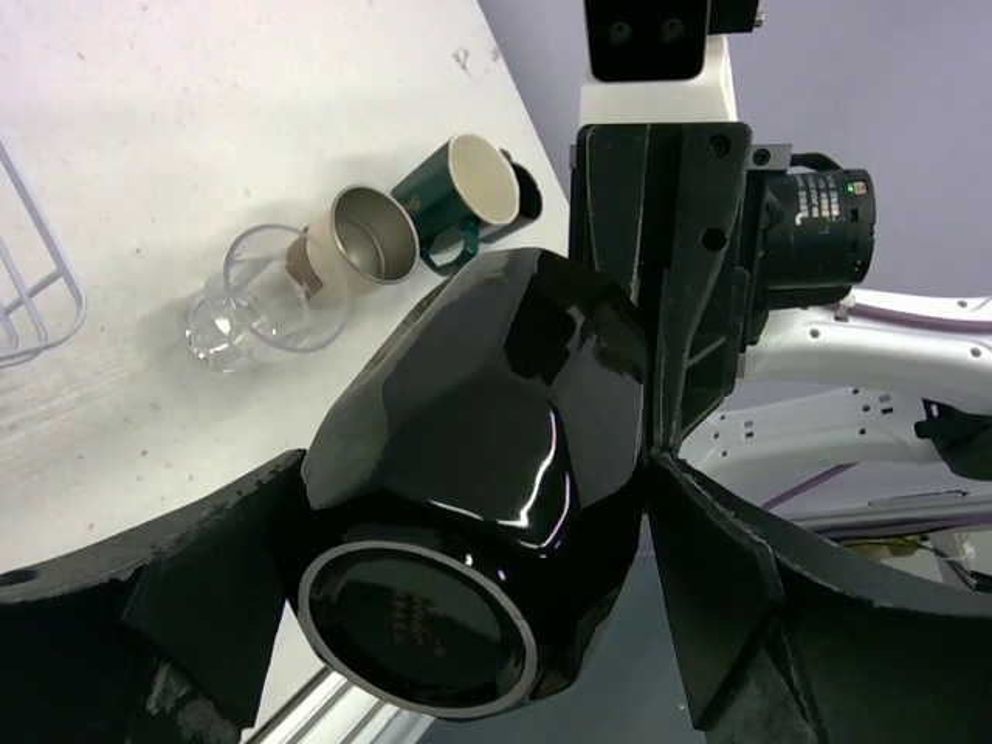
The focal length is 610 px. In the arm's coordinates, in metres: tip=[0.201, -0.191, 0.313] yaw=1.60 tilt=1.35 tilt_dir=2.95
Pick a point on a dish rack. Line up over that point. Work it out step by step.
Dish rack: at (39, 329)
Going straight down, the gripper lands at: (472, 476)
Gap right in the picture ~ -0.069 m
Gap up in the picture ~ 0.121 m
Picture right, in the arm's axes = (cos(yaw), sin(yaw)) = (cos(1.60), sin(1.60)) = (-0.029, 1.000)
Picture up, in the arm's axes = (-sin(yaw), cos(yaw)) = (-1.000, -0.029)
Move = gap right * picture right + gap up * picture up = -0.069 * (-0.029, 1.000) + 0.121 * (-1.000, -0.029) = (-0.119, -0.073) m
Target = tip + move = (0.201, -0.191) + (-0.119, -0.073) = (0.082, -0.264) m
Length of the move = sqrt((-0.119)**2 + (-0.073)**2) = 0.140 m
Lined up before moving (within 0.02 m)? 0.140 >= 0.02, so no
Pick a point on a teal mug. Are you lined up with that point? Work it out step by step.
Teal mug: at (459, 194)
Going straight down, the gripper lands at: (472, 476)
Gap right in the picture ~ 0.152 m (as if seen from straight overhead; perspective puts the point's pixel left of the landing spot)
Gap up in the picture ~ 0.293 m
Picture right, in the arm's axes = (cos(yaw), sin(yaw)) = (cos(1.60), sin(1.60)) = (-0.029, 1.000)
Picture up, in the arm's axes = (-sin(yaw), cos(yaw)) = (-1.000, -0.029)
Move = gap right * picture right + gap up * picture up = 0.152 * (-0.029, 1.000) + 0.293 * (-1.000, -0.029) = (-0.297, 0.144) m
Target = tip + move = (0.201, -0.191) + (-0.297, 0.144) = (-0.096, -0.047) m
Length of the move = sqrt((-0.297)**2 + 0.144**2) = 0.330 m
Lined up (within 0.02 m)? 0.330 >= 0.02, so no
